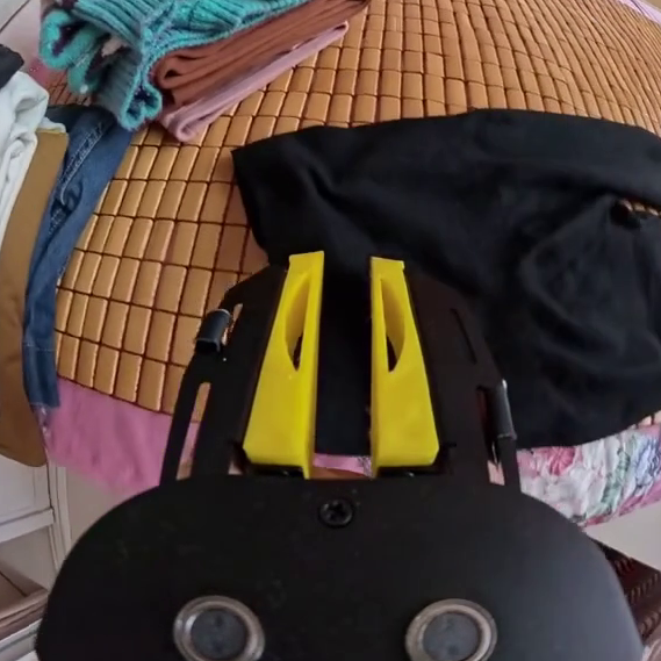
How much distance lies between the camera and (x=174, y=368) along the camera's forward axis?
29.9 cm

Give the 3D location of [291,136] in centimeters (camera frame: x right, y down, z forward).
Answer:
(-4.4, -19.9, 29.9)

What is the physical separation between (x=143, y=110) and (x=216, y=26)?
0.110m

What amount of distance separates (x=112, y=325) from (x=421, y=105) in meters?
0.433

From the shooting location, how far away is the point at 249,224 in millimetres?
310

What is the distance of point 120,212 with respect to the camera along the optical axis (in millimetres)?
322

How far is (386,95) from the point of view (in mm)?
321

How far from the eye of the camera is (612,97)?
1.017 feet

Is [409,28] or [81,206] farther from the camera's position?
[409,28]

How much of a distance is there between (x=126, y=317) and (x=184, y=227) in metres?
0.114

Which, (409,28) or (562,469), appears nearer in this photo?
(562,469)

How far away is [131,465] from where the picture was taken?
0.987 feet

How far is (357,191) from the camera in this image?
285 mm

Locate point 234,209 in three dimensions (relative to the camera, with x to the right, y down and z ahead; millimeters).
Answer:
(-101, -120, 311)

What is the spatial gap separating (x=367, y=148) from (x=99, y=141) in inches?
11.71

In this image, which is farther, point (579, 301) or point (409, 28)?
point (409, 28)

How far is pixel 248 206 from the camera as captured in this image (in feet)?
1.005

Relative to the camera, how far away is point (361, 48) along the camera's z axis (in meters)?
0.334

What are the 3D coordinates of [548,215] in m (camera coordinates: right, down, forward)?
(0.225, -0.108, 0.273)

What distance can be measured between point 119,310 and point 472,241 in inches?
14.35

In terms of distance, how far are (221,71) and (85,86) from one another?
0.517ft
